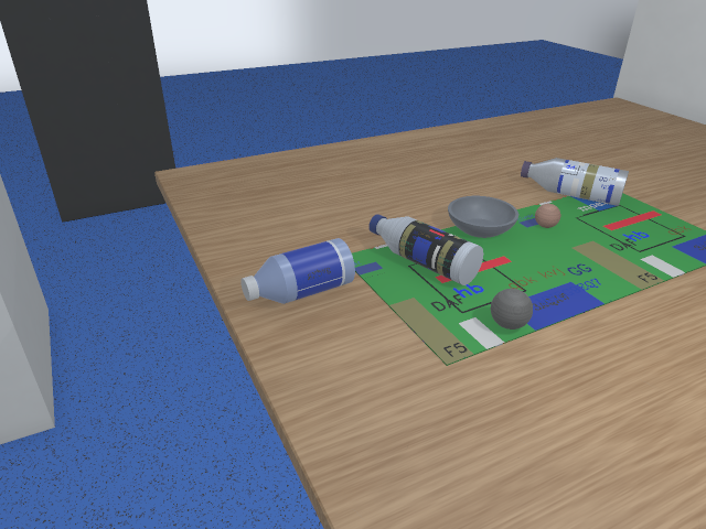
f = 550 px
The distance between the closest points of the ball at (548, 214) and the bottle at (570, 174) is 4 inches.
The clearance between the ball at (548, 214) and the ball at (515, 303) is 10 inches.
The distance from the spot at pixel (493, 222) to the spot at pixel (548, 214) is 3 inches.
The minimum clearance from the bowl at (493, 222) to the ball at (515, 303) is 7 inches.
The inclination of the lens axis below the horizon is 32°.
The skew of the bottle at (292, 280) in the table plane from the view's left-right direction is 30°.
